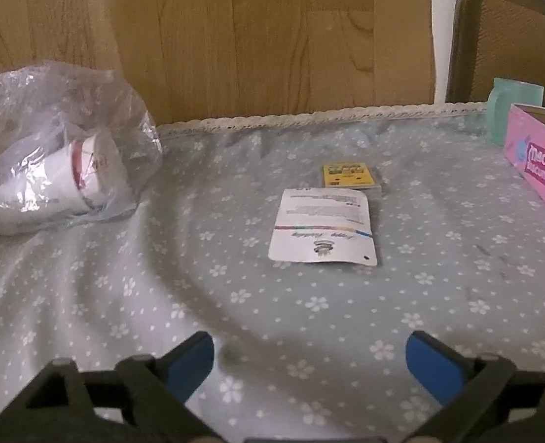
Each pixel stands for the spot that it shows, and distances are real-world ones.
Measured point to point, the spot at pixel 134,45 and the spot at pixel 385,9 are 31.0 cm apart.
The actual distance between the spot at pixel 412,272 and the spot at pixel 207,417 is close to 14.5 cm.
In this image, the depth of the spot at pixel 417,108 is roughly 46.0 cm.
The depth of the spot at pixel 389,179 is 34.7 cm.
